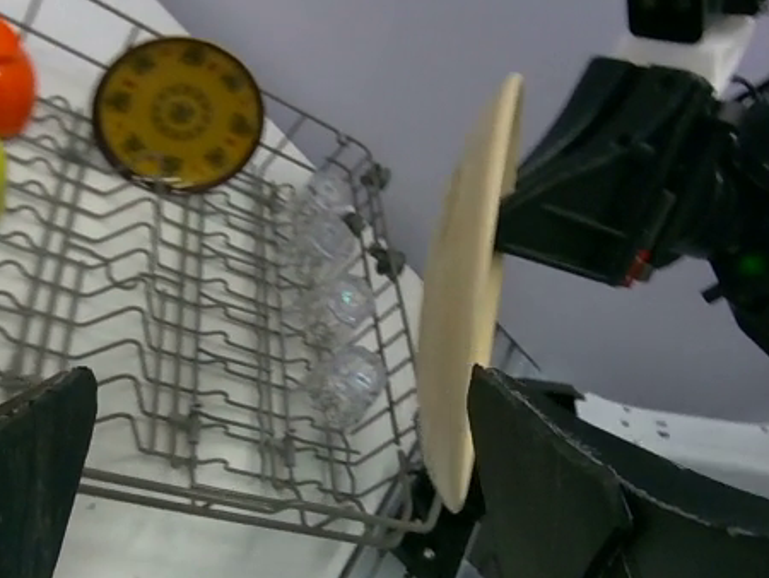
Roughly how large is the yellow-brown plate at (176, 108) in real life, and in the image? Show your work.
True span ≈ 14.5 cm
Edges: (95, 92), (259, 134)
Span in the image = √((259 - 95)² + (134 - 92)²) = 169 px
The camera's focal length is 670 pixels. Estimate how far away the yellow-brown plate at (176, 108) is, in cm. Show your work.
Distance = focal length × true span / span in the image = 670 × 14.5 / 169 = 57.5 cm
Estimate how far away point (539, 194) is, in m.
0.288
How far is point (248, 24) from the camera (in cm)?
83.6
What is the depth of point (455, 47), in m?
0.739
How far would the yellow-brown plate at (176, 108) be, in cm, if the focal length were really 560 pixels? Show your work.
Distance = focal length × true span / span in the image = 560 × 14.5 / 169 = 48.0 cm
